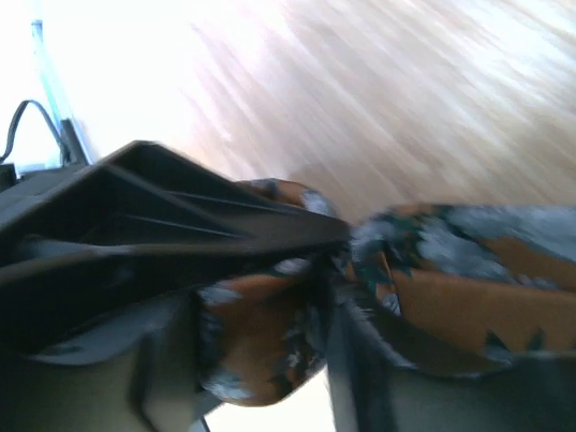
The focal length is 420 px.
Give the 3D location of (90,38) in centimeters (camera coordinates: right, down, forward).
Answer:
(-17.8, -16.1, 37.3)

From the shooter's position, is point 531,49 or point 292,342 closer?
point 531,49

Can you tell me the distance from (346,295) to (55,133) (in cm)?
56.5

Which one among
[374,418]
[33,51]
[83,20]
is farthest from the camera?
[33,51]

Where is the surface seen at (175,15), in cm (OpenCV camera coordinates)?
(-6.1, -10.8, 22.5)

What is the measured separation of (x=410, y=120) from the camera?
0.389ft

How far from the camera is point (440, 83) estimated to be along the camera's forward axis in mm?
109

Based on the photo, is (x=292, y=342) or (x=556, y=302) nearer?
(x=556, y=302)

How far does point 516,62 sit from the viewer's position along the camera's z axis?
0.094 metres

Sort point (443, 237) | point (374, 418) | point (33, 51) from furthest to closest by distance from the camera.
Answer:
point (33, 51)
point (443, 237)
point (374, 418)

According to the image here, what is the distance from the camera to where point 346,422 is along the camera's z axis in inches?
4.15

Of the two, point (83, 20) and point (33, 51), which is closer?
point (83, 20)

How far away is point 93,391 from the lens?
5.2cm

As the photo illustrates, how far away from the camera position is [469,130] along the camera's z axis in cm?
10.5

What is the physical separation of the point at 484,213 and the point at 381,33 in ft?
0.192

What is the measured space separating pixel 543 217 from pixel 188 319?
3.42 inches

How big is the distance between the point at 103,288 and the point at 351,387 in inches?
2.47

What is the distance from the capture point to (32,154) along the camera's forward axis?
0.607 m

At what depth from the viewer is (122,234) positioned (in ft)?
0.402

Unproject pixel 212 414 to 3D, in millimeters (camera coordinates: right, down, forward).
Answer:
(-54, 142, 295)

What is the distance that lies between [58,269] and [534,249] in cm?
10.3

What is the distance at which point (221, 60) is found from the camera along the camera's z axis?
0.195 metres

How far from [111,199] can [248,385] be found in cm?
6.9
